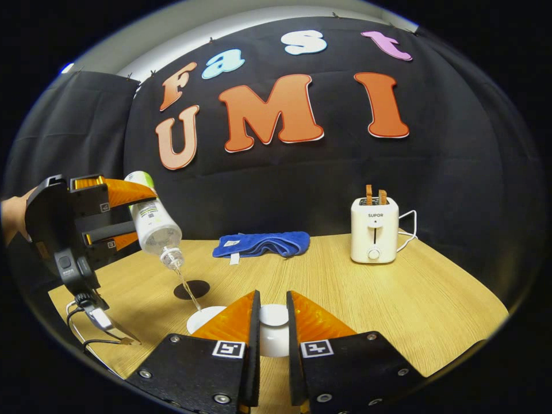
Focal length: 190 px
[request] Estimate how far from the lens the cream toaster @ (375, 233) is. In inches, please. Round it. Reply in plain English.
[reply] The depth is 16 in.
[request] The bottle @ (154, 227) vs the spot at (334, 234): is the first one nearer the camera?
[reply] yes
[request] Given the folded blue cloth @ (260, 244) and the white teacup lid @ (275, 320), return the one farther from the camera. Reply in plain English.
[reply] The folded blue cloth, it's more distant.
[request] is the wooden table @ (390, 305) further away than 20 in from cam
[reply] no
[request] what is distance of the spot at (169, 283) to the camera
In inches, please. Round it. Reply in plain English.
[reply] Estimated at 16 in.
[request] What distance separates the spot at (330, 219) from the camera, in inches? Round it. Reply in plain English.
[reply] It's 26 in away.
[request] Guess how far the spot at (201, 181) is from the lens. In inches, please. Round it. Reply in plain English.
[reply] 30 in.
